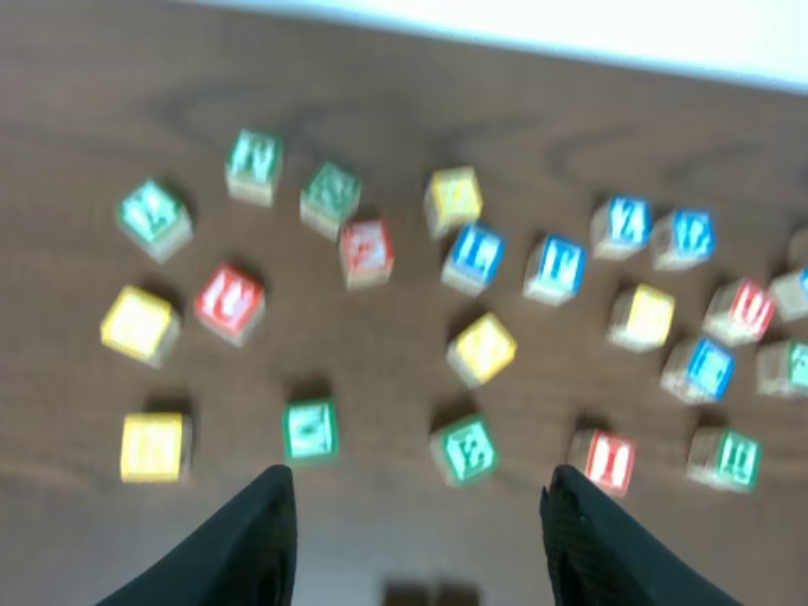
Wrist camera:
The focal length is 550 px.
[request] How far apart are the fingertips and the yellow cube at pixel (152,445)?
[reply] 0.255 m.
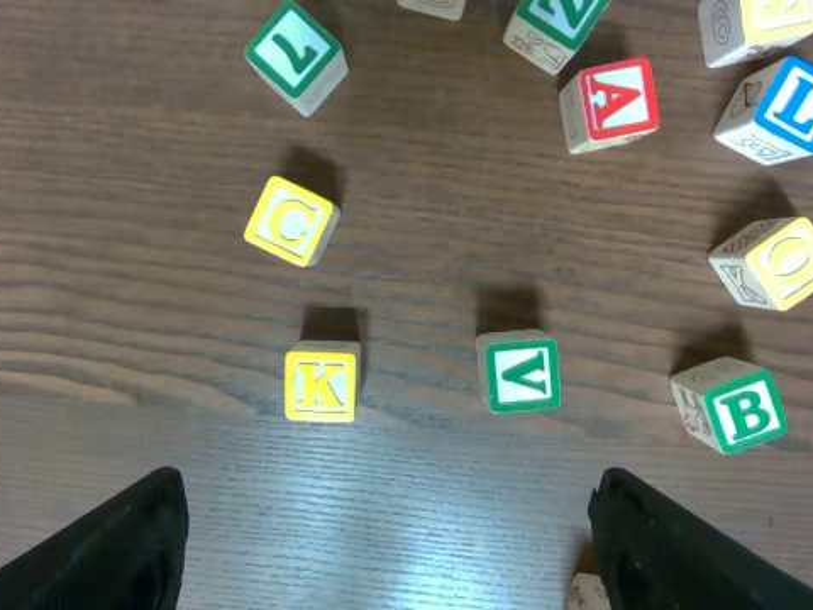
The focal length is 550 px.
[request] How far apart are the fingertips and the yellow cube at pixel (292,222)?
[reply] 0.155 m.
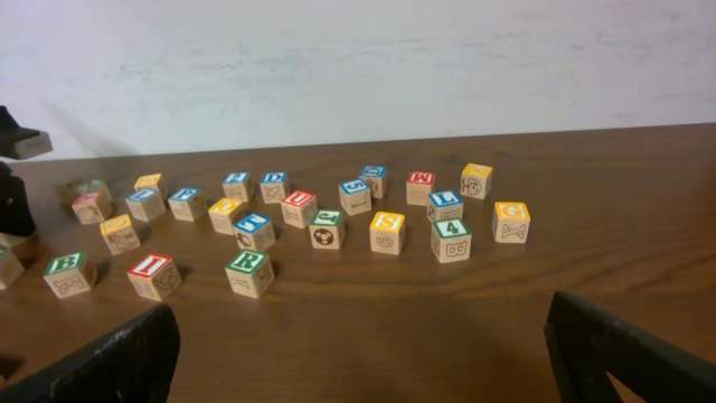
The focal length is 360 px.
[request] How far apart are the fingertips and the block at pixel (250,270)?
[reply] 0.244 m.
